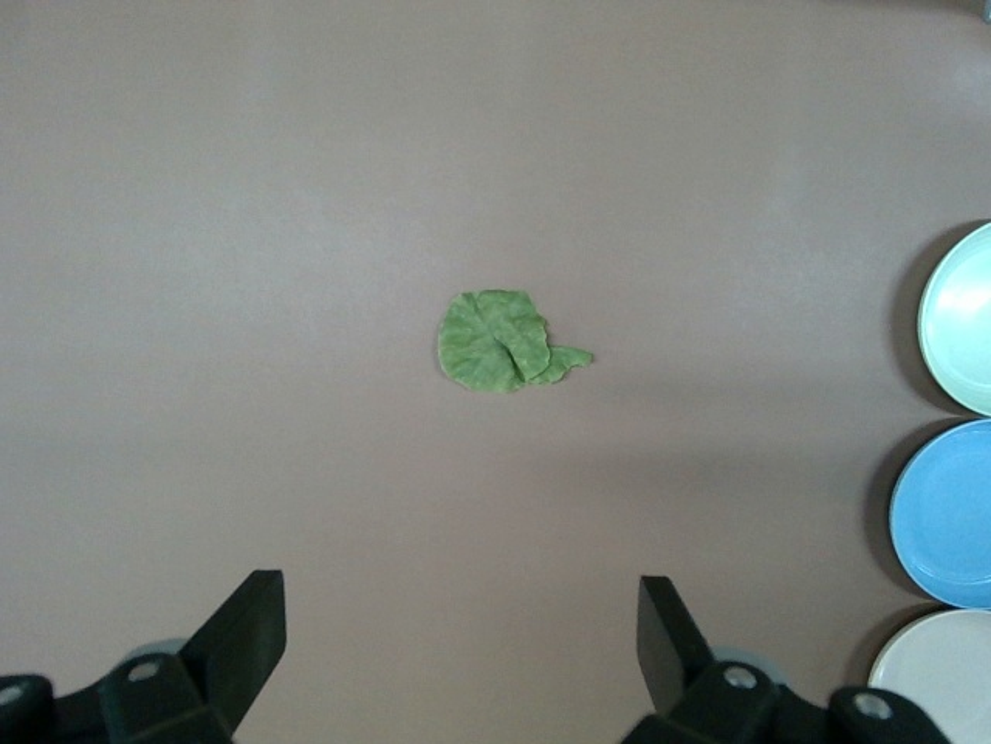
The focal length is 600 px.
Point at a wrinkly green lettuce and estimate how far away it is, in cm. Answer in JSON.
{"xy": [493, 349], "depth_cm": 60.0}
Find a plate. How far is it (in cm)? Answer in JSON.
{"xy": [940, 502], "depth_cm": 61.7}
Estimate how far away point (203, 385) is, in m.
0.607
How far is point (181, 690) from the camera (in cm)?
10.3
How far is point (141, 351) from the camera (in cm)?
60.3
